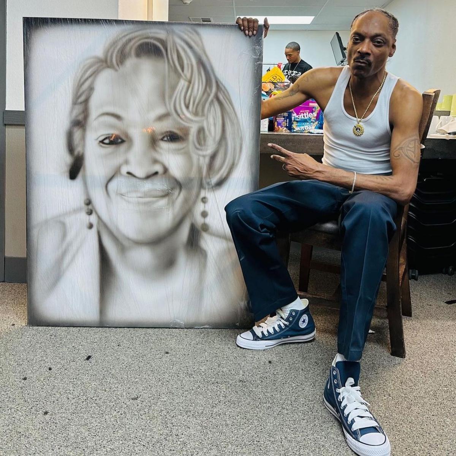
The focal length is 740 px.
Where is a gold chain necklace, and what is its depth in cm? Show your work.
Position in the image: (358, 125)
Endpoints: (354, 134), (385, 70)
Apparent size = √((385 - 354)² + (134 - 70)²) = 71 px
Actual size ≈ 30.1 cm
Distance from the camera = focal length × actual size / apparent size = 740 × 30.1 / 71 = 313.7 cm
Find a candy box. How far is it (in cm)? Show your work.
Position in the image: (306, 117)
Endpoints: (291, 129), (319, 107)
Apparent size = √((319 - 291)² + (129 - 107)²) = 36 px
Actual size ≈ 19.1 cm
Distance from the camera = focal length × actual size / apparent size = 740 × 19.1 / 36 = 392.6 cm
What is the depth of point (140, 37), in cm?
319.0
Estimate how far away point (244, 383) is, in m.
2.858
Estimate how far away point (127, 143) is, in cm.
324.1
